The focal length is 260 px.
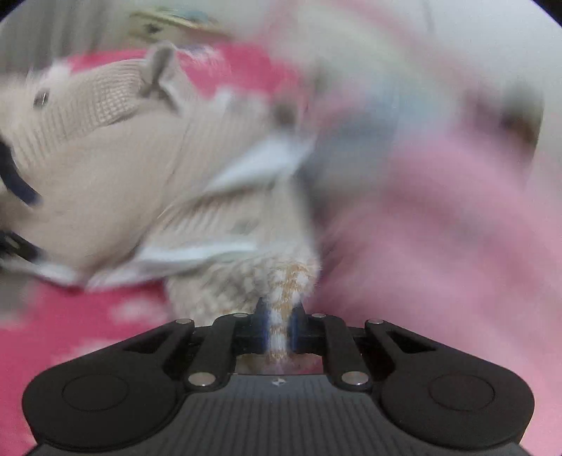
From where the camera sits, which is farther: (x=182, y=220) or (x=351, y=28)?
(x=351, y=28)

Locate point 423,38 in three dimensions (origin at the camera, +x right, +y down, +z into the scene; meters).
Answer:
(0.662, -0.936, 0.809)

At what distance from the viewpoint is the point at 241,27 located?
1.148m

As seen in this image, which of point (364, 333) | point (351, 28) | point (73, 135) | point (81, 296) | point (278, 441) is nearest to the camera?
point (278, 441)

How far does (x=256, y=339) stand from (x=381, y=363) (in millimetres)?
42

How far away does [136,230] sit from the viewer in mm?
265

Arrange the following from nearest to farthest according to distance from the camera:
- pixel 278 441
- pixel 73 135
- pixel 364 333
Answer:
pixel 278 441 < pixel 364 333 < pixel 73 135

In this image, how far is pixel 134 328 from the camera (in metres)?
0.222

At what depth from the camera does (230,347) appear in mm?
73

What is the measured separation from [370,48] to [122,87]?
1.092m

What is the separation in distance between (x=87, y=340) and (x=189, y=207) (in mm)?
190

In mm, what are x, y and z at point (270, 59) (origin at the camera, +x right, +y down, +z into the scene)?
(-49, -925, 1119)

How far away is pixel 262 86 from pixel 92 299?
34.02 inches

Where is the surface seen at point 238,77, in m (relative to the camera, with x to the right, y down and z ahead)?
(-0.145, -0.562, 0.782)

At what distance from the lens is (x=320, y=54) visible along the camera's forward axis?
1021 millimetres

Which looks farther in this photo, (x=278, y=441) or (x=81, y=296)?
(x=81, y=296)

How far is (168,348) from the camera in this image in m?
0.068

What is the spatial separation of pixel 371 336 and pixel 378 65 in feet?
4.205

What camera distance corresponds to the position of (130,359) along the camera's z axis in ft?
0.192

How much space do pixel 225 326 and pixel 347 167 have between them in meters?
0.286

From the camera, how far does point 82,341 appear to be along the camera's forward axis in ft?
0.611

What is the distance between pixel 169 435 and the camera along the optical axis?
3.7 cm
